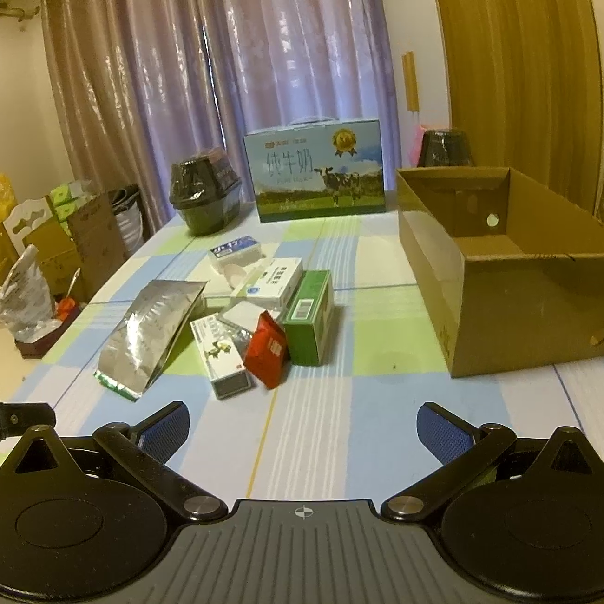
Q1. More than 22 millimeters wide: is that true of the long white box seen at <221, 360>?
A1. Yes.

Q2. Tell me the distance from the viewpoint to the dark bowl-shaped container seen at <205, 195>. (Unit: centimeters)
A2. Depth: 68.1 centimeters.

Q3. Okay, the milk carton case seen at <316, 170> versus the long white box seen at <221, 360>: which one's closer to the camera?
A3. The nearer one is the long white box.

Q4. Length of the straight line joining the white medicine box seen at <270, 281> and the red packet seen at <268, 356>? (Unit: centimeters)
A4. ~15.6 centimeters

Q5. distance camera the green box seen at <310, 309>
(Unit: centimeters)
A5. Close to 35.9 centimeters.

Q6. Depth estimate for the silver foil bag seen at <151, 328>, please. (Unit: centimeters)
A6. It's roughly 39.9 centimeters from the lens.

